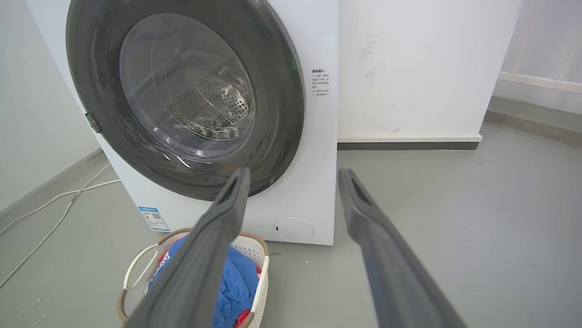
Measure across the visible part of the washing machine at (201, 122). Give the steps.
Real size ≈ 54.5 cm
Opposite edges: (87, 122), (337, 122)
Size in the image = 337 - 87 = 250 px
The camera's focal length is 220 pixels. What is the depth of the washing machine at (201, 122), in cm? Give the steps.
Distance from the camera = focal length · real size / size in the image = 220 · 54.5 / 250 = 48.0 cm
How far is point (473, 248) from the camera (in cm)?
64.5
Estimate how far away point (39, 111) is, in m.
0.98
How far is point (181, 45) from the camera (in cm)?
43.0
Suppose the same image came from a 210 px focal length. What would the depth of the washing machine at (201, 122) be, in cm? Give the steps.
Distance from the camera = focal length · real size / size in the image = 210 · 54.5 / 250 = 45.8 cm
